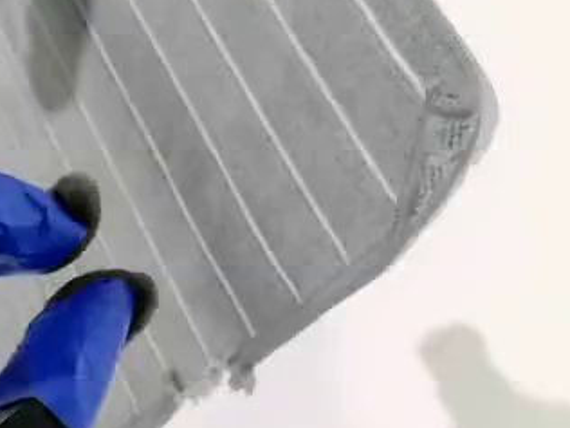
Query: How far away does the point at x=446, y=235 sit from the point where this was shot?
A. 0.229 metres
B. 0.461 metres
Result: A
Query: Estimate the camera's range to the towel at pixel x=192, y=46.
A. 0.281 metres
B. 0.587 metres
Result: A
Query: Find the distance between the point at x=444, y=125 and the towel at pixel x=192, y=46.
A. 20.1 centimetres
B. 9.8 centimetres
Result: B
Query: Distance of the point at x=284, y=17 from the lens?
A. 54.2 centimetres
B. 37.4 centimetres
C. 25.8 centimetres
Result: C
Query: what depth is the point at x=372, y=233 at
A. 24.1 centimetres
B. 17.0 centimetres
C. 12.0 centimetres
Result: A
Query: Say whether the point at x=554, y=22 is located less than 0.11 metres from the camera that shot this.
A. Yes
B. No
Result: B
